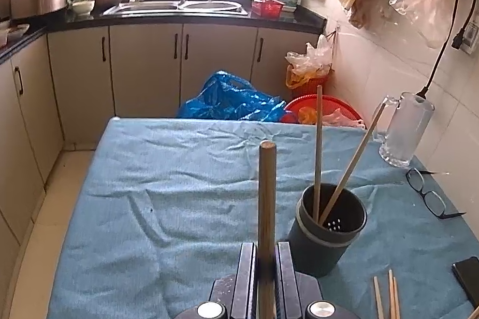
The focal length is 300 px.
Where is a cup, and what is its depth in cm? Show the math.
Pixel: (317, 248)
Endpoints: (293, 223), (353, 239)
Apparent span = sqrt((353 - 293)**2 + (239 - 223)**2) = 62 px
Actual span ~ 7.1 cm
Distance = focal length * actual span / apparent span = 300 * 7.1 / 62 = 34.4 cm
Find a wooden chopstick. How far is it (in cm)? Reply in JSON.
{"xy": [363, 143], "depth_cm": 34.8}
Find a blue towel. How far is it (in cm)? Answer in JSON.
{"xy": [165, 213], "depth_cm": 40.5}
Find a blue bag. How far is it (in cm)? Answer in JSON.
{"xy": [229, 97], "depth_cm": 94.1}
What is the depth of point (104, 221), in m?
0.370
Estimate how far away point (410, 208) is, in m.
0.509
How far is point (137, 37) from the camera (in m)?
1.215
